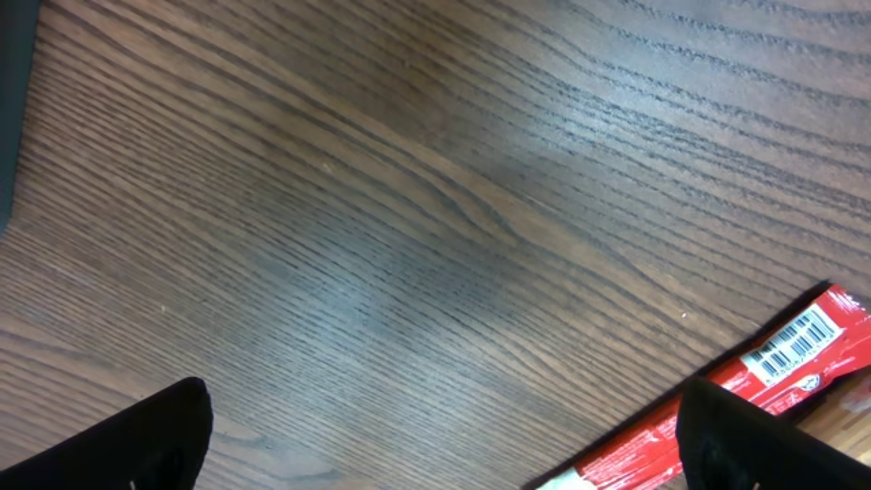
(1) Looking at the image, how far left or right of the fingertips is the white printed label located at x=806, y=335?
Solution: It's 13.9 cm to the right.
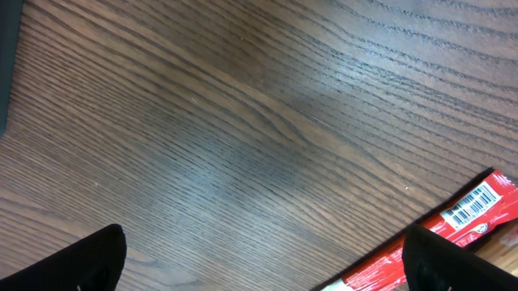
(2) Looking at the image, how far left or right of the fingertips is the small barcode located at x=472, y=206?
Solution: It's 13.6 cm to the right.
